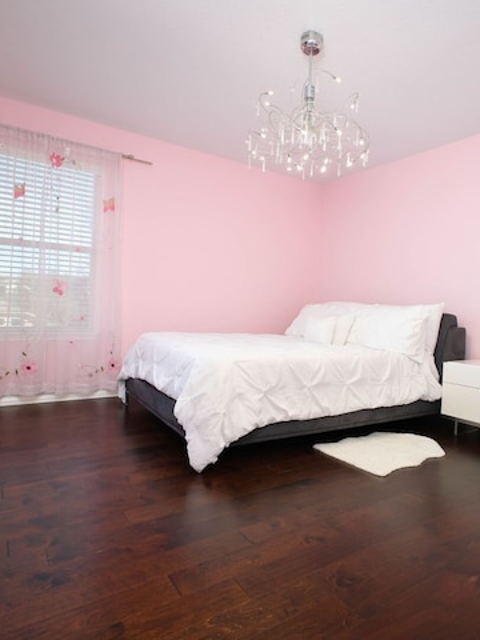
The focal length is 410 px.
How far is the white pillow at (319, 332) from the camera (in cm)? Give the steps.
Opposite edges: (303, 331), (334, 331)
True span ≈ 27.1 cm
Span in the image = 334 − 303 = 31 px
Depth = focal length × true span ÷ span in the image = 410 × 27.1 ÷ 31 = 358.4 cm
